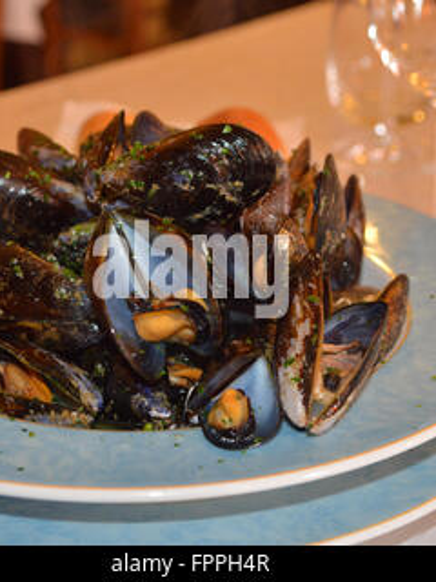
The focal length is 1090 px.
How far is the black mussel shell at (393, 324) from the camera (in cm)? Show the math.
Edge pixels: (403, 274), (382, 363)
Physical size ≈ 3.1 cm
Size in the image = √((403 − 382)² + (363 − 274)²) = 91 px
Distance from the camera = focal length × physical size ÷ size in the image = 1090 × 3.1 ÷ 91 = 37.1 cm
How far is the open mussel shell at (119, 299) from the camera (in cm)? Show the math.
Edge pixels: (102, 213), (149, 380)
Physical size ≈ 5.5 cm
Size in the image = √((149 − 102)² + (380 − 213)²) = 173 px
Distance from the camera = focal length × physical size ÷ size in the image = 1090 × 5.5 ÷ 173 = 34.7 cm
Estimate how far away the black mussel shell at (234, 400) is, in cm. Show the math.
Edge pixels: (239, 355), (239, 449)
Physical size ≈ 2.8 cm
Size in the image = 449 − 355 = 94 px
Distance from the camera = focal length × physical size ÷ size in the image = 1090 × 2.8 ÷ 94 = 32.5 cm
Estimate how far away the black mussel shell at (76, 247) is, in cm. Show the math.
Edge pixels: (92, 219), (76, 274)
Physical size ≈ 2.1 cm
Size in the image = √((92 − 76)² + (274 − 219)²) = 57 px
Distance from the camera = focal length × physical size ÷ size in the image = 1090 × 2.1 ÷ 57 = 40.2 cm
